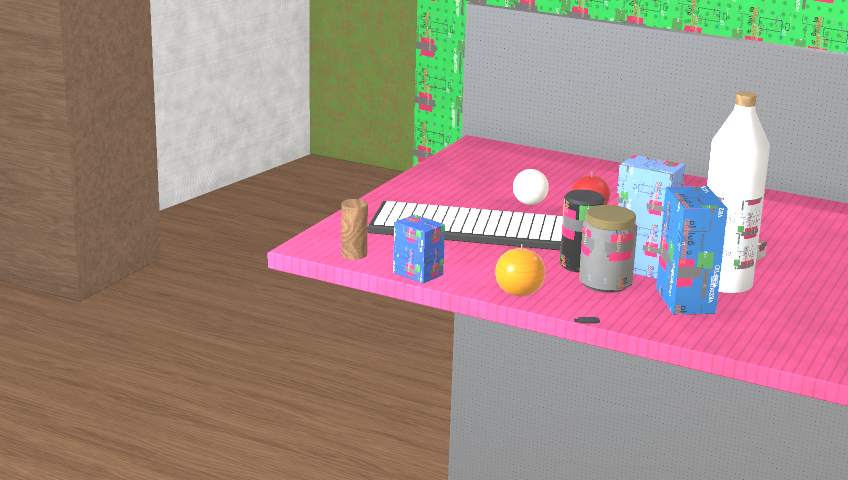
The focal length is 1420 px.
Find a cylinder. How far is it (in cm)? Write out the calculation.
Position in the image: (354, 229)
Opposite edges: (354, 199), (354, 259)
Span in the image = 259 − 199 = 60 px
True span ≈ 9.9 cm
Distance = focal length × true span ÷ span in the image = 1420 × 9.9 ÷ 60 = 234.3 cm
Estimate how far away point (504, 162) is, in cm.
279.5
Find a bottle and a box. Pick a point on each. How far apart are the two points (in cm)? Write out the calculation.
Bottle: at (740, 189), depth ≈ 216.3 cm
Box: at (419, 248), depth ≈ 221.1 cm
Difference in the image plane ≈ 49.9 cm
Depth difference = 221.1 − 216.3 = 4.8 cm
Distance = √(difference in the image plane² + depth difference²) = √(49.9² + 4.8²) = 50.1 cm
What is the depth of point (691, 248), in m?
2.105
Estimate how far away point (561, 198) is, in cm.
261.0
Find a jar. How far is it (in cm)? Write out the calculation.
Position in the image: (608, 248)
Opposite edges: (605, 292), (611, 205)
Span in the image = √((611 − 605)² + (292 − 205)²) = 87 px
True span ≈ 13.6 cm
Distance = focal length × true span ÷ span in the image = 1420 × 13.6 ÷ 87 = 222.0 cm
